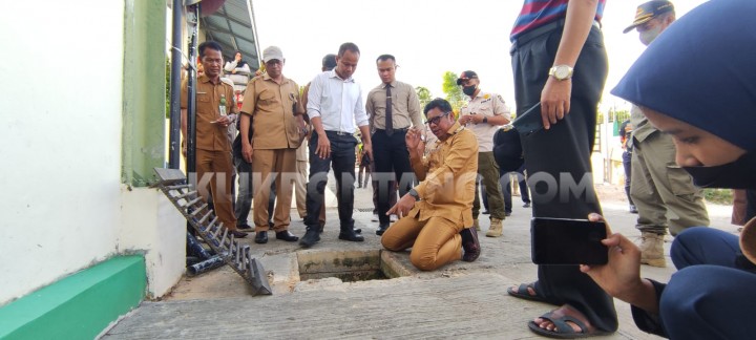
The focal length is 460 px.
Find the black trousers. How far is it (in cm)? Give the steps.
Location: (564, 161)
Opposite edges: (553, 30), (593, 324)
Size in the image = √((593 - 553)² + (324 - 30)²) = 297 px
Real size ≈ 85.0 cm
Depth = focal length · real size / size in the image = 460 · 85.0 / 297 = 131.6 cm
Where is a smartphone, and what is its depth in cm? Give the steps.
Location: (568, 241)
Opposite edges: (531, 238), (608, 249)
Size in the image = √((608 - 531)² + (249 - 238)²) = 78 px
Real size ≈ 16.8 cm
Depth = focal length · real size / size in the image = 460 · 16.8 / 78 = 99.1 cm
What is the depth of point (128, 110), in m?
1.492
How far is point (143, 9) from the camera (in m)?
1.585
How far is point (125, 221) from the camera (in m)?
1.455
